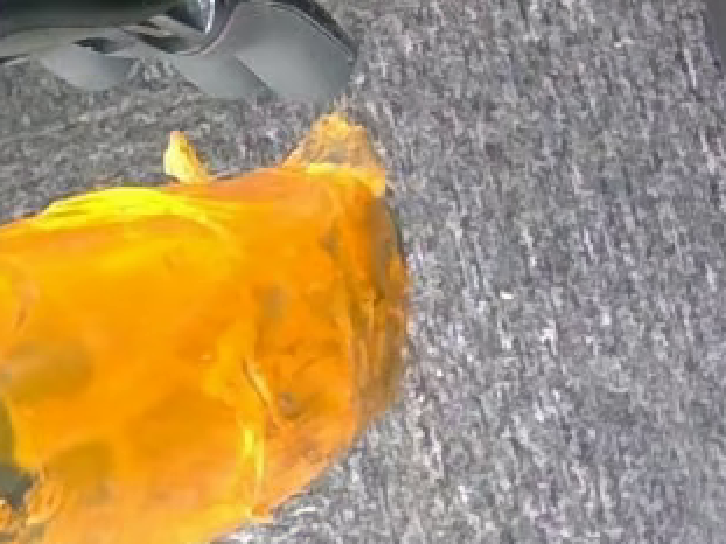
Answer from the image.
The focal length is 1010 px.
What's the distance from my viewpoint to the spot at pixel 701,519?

About 57.4 cm

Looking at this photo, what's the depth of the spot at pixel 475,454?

About 61.2 cm

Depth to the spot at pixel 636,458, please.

About 58.4 cm

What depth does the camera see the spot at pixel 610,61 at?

About 58.0 cm

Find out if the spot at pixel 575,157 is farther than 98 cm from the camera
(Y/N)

N

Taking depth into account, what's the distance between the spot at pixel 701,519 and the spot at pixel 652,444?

About 4.4 cm

